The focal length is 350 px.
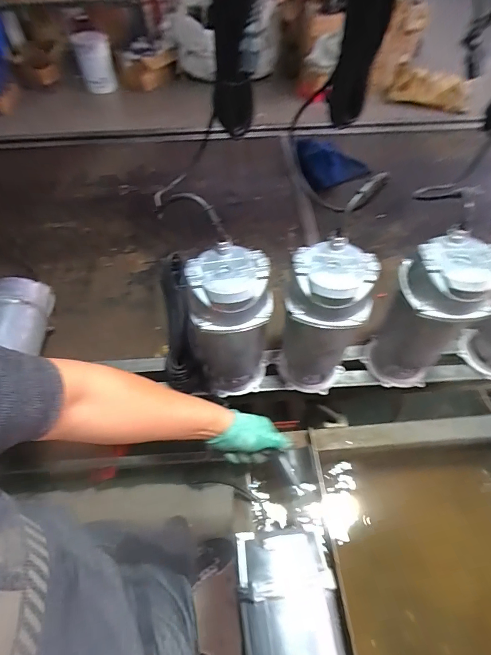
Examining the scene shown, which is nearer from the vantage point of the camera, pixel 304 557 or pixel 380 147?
pixel 304 557

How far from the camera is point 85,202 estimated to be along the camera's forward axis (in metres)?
1.165

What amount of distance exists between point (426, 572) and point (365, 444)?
0.284 meters

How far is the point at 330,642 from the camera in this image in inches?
16.44

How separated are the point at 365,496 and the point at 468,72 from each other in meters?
0.768

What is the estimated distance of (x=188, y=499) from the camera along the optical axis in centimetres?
139.1

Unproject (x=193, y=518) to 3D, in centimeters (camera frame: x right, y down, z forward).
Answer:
(-20.6, 75.3, 134.8)

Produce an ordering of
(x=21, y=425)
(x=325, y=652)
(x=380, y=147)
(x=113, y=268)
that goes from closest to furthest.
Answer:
(x=21, y=425) → (x=325, y=652) → (x=113, y=268) → (x=380, y=147)

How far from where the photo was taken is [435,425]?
0.695 meters

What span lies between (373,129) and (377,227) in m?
0.561

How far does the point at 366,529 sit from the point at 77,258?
1004 mm

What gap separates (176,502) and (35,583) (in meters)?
1.311

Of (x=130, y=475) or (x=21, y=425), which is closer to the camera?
(x=21, y=425)

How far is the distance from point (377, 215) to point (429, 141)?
54.8 cm

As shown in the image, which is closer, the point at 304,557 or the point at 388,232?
the point at 304,557

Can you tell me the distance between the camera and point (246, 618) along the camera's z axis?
0.445m

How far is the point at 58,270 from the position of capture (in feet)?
3.281

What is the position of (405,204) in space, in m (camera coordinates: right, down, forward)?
(0.450, -0.346, 1.029)

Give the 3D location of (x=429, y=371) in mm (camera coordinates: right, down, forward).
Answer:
(392, 95, 760)

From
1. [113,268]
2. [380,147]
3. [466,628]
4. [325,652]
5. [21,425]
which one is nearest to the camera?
[21,425]

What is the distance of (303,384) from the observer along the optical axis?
0.728m

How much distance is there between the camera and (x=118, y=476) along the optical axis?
4.650 feet

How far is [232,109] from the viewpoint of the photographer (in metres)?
0.671
